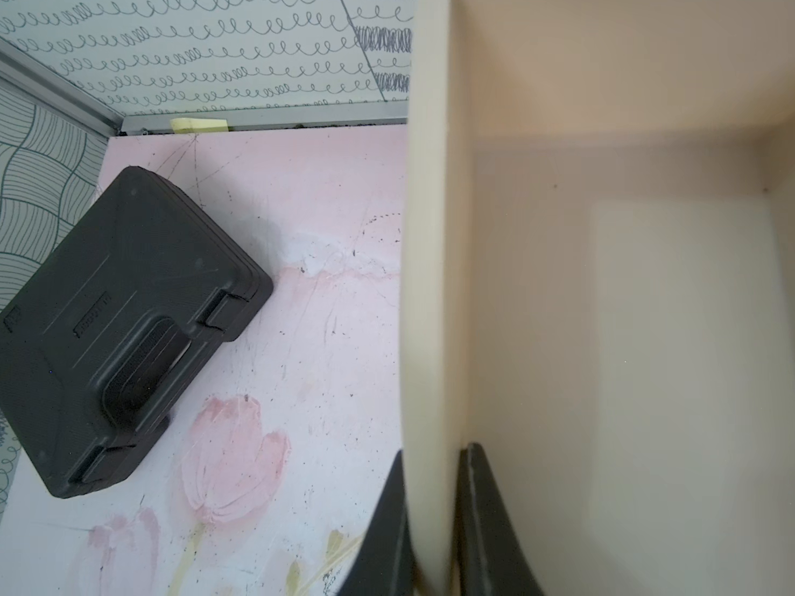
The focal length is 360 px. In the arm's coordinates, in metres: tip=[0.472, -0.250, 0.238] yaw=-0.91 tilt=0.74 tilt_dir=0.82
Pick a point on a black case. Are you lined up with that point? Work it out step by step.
Black case: at (147, 288)
Spot straight below the gripper: (475, 400)
Offset right in the image ≈ -0.286 m
Offset up in the image ≈ 0.091 m
Image right, in the arm's axes = (cos(yaw), sin(yaw)) = (cos(-0.91), sin(-0.91)) = (0.614, -0.790)
Image up, in the arm's axes = (-sin(yaw), cos(yaw)) = (0.790, 0.614)
Move = offset right × image right + offset up × image up = -0.286 × (0.614, -0.790) + 0.091 × (0.790, 0.614) = (-0.104, 0.282) m
Goal = tip + move = (0.472, -0.250) + (-0.104, 0.282) = (0.368, 0.032) m
Length of the move = √((-0.104)² + 0.282²) = 0.301 m
Lined up (within 0.02 m)? 0.301 ≥ 0.02, so no
